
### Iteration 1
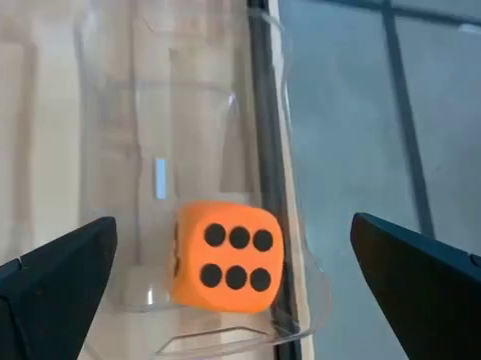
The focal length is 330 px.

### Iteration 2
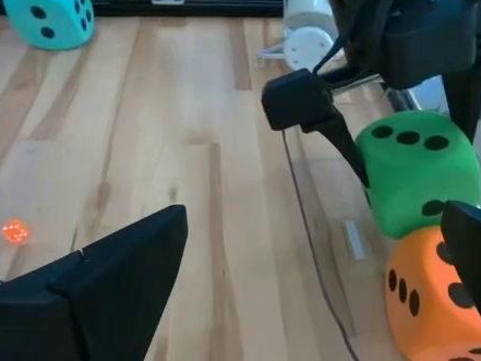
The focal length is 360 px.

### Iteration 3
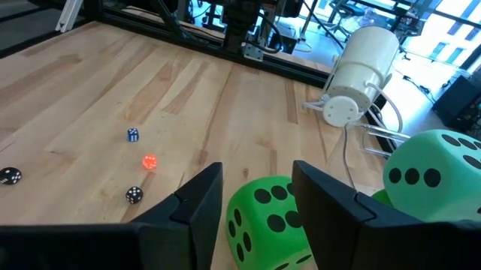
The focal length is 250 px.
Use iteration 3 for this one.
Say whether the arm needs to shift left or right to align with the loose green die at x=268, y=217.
right
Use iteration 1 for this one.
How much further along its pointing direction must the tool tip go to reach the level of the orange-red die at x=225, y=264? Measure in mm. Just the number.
104
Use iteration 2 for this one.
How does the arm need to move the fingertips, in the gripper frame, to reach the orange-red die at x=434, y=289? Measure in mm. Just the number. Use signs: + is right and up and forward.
+81, -98, +85
